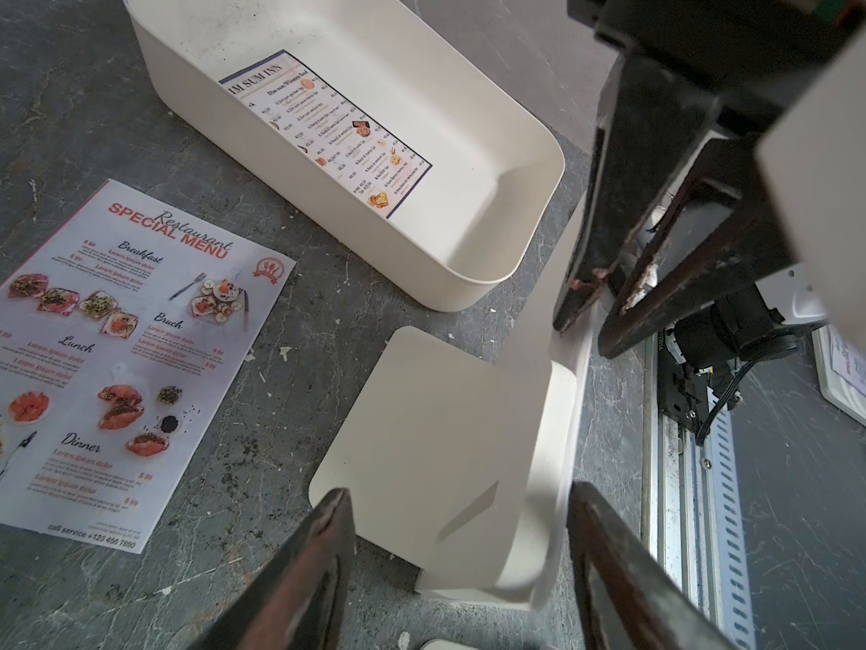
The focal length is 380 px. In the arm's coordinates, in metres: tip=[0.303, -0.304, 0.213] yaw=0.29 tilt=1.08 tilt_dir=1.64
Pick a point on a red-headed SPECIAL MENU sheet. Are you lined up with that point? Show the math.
Red-headed SPECIAL MENU sheet: pixel (76, 383)
Where the gripper would land if lowered straight down: (342, 537)
Offset right in the picture ~ -0.169 m
Offset up in the picture ~ 0.072 m
Picture right, in the arm's axes = (cos(yaw), sin(yaw)) = (cos(0.29), sin(0.29)) = (0.958, 0.286)
Picture up, in the arm's axes = (-sin(yaw), cos(yaw)) = (-0.286, 0.958)
Move = offset right * picture right + offset up * picture up = -0.169 * (0.958, 0.286) + 0.072 * (-0.286, 0.958) = (-0.182, 0.021) m
Goal = tip + move = (0.303, -0.304) + (-0.182, 0.021) = (0.121, -0.283) m
Distance to move = sqrt((-0.182)**2 + 0.021**2) = 0.183 m
Lined up (within 0.02 m)? 0.183 >= 0.02, so no
